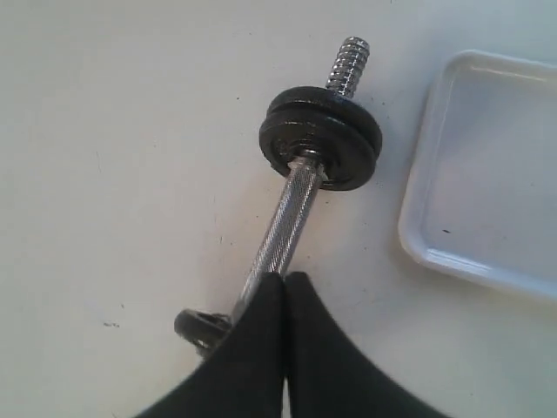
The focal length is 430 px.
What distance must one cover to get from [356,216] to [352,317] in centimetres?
8.2

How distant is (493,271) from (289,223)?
162mm

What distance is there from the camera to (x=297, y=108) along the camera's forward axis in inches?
11.90

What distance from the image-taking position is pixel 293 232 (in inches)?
12.02

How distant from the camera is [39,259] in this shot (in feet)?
1.230

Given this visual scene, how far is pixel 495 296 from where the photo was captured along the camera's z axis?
1.066 ft

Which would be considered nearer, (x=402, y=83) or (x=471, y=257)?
(x=471, y=257)

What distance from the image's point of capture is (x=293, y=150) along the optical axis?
12.60 inches

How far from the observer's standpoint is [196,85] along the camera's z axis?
41.5 cm

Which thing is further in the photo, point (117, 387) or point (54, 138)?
point (54, 138)

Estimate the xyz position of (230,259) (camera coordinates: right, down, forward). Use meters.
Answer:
(-0.039, 0.058, 0.358)

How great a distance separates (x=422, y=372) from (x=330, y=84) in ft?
0.747

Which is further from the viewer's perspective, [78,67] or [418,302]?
[78,67]

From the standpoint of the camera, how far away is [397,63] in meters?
0.402

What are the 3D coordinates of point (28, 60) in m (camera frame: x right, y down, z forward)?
(-0.254, -0.132, 0.443)

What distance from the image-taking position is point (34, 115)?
42.2 centimetres

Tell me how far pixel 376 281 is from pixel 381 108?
0.154 m

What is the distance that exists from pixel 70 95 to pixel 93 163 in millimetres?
80

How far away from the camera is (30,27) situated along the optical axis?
1.494 feet

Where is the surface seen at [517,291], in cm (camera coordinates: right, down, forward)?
(18.0, 7.6, 32.3)

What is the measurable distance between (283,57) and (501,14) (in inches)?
8.22
